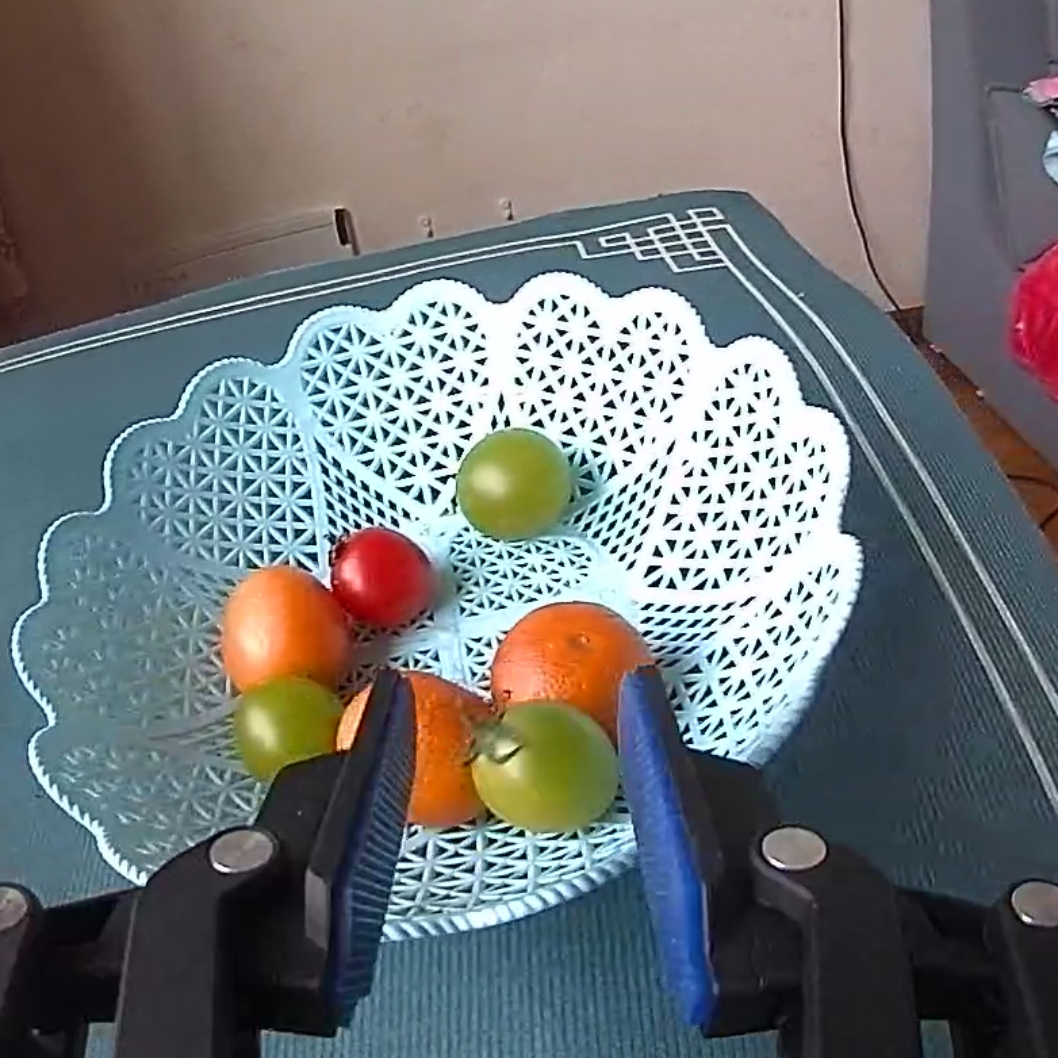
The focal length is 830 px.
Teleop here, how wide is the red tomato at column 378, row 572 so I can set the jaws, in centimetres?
about 2.9 centimetres

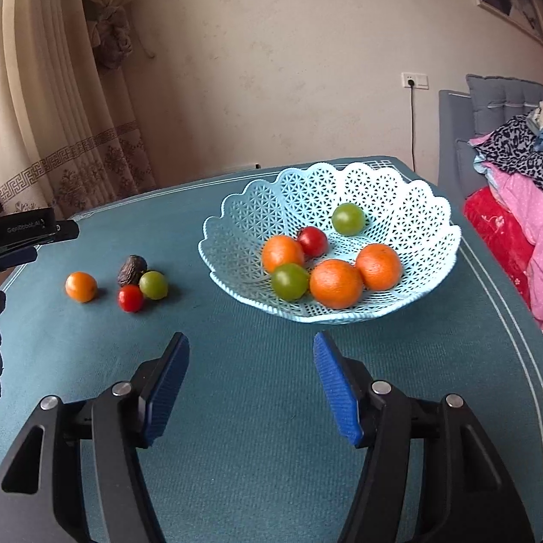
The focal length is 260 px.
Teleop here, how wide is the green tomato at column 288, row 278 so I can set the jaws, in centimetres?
about 2.9 centimetres

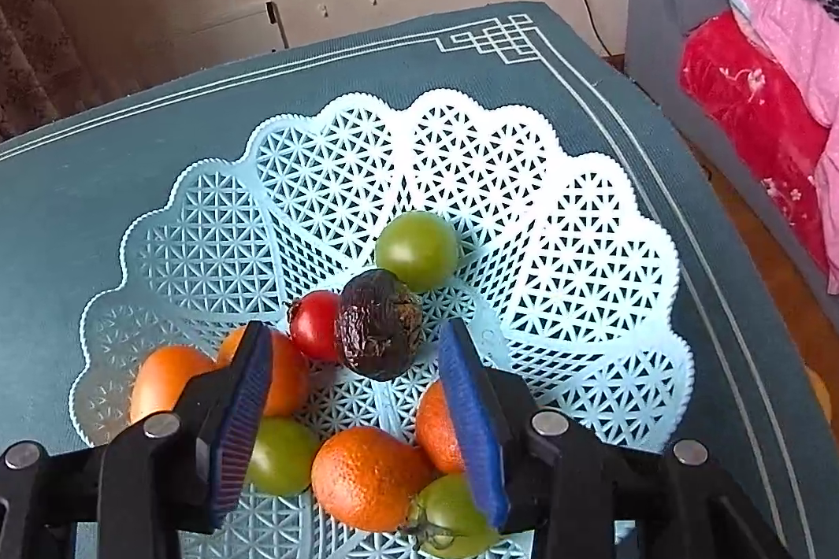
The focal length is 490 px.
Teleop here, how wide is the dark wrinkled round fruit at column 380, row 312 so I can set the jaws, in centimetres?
about 3.1 centimetres

